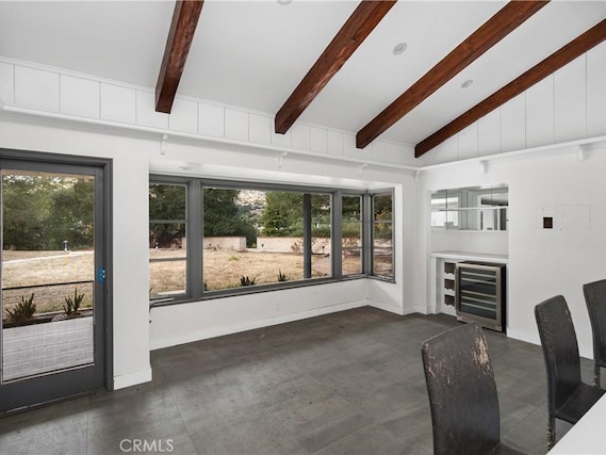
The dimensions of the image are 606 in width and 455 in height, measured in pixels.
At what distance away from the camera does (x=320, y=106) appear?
12.8 feet

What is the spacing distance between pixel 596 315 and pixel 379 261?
3.65 meters

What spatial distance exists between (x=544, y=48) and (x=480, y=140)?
51.1 inches

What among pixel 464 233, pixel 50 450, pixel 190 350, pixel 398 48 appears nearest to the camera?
pixel 50 450

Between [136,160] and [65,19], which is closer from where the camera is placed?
[65,19]

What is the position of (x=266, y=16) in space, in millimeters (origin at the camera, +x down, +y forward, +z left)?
(-1667, 2651, 287)

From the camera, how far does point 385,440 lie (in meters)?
2.27

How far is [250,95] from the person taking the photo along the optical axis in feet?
11.5

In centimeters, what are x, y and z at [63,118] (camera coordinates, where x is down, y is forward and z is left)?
(-86, 263, 190)

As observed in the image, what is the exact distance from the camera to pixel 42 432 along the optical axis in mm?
2335

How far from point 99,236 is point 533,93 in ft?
16.5

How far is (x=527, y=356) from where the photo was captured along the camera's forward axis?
12.1 feet

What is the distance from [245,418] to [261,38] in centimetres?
304

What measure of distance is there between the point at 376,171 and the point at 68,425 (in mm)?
4399

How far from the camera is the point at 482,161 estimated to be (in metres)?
4.46

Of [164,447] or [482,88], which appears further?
[482,88]

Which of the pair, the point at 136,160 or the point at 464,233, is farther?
the point at 464,233

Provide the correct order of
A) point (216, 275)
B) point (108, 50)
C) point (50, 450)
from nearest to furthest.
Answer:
1. point (50, 450)
2. point (108, 50)
3. point (216, 275)

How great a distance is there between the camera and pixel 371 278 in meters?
5.82

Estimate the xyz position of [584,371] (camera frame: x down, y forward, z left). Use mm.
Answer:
(1413, 3357, -2764)

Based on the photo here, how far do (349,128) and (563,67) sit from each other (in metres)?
2.46

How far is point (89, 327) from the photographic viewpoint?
9.68ft

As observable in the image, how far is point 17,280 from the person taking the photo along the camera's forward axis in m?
2.66
